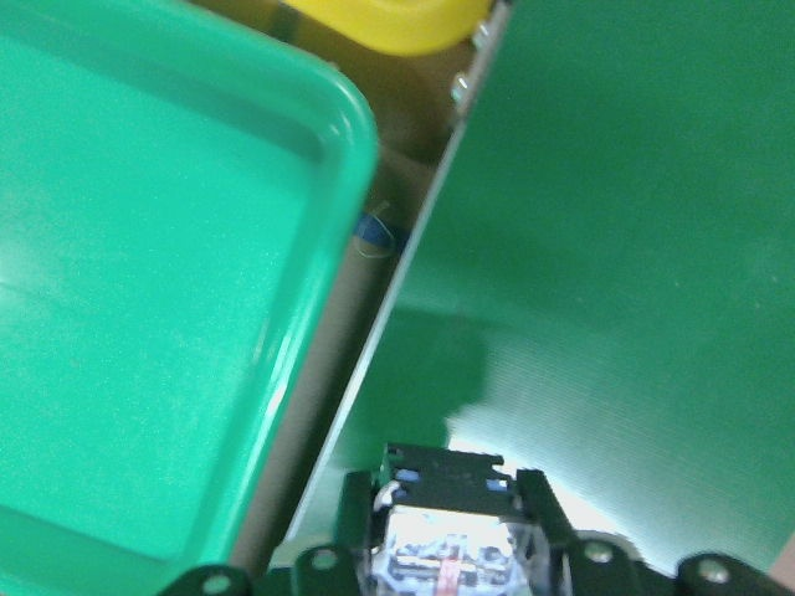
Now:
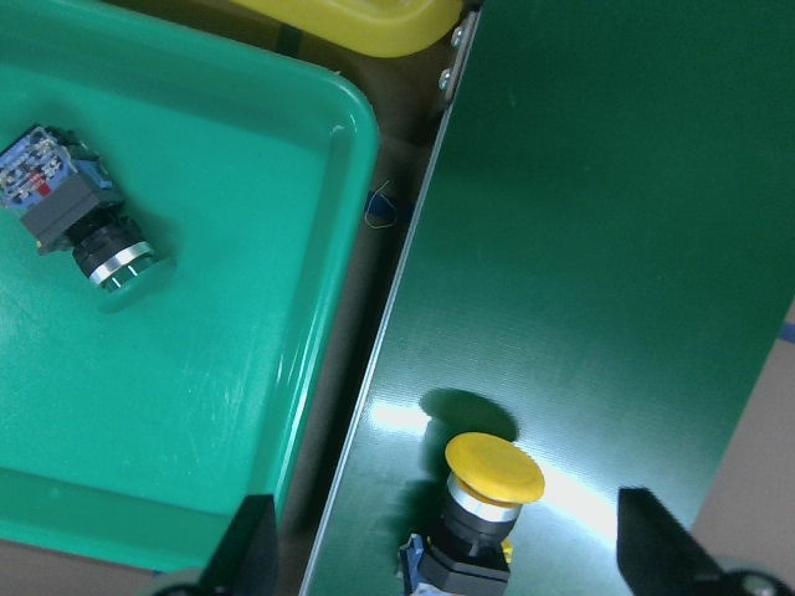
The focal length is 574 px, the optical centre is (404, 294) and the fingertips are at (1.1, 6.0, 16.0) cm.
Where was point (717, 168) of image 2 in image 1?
out of view
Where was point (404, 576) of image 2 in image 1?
out of view
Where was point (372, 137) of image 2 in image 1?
[368, 146]
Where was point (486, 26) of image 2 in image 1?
[515, 27]
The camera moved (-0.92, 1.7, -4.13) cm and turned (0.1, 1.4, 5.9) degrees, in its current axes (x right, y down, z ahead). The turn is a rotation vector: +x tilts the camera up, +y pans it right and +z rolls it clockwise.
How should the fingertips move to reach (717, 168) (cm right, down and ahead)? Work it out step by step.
Same point in image 1: out of view, so can't triangulate
Depth ≈ 20.9 cm
Right of the camera = (x - centre x) × depth / focal length = (717 - 404) × 20.9 / 574 = 11.4 cm
Down from the camera = (y - centre y) × depth / focal length = (168 - 294) × 20.9 / 574 = -4.6 cm
Offset = (right, down, depth) - fingertips = (11.4, -4.6, 20.9) - (1.1, 6.0, 16.0) = (10.3, -10.6, 4.9) cm
If I closed now, would that point be between the fingertips? no
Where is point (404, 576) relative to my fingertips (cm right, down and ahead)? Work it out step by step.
Same point in image 1: out of view, so can't triangulate
Depth ≈ 23.5 cm
Right of the camera = (x - centre x) × depth / focal length = (404 - 404) × 23.5 / 574 = 0.0 cm
Down from the camera = (y - centre y) × depth / focal length = (576 - 294) × 23.5 / 574 = 11.5 cm
Offset = (right, down, depth) - fingertips = (0.0, 11.5, 23.5) - (1.1, 6.0, 16.0) = (-1.1, 5.5, 7.5) cm
If I closed now, would that point be between the fingertips? no
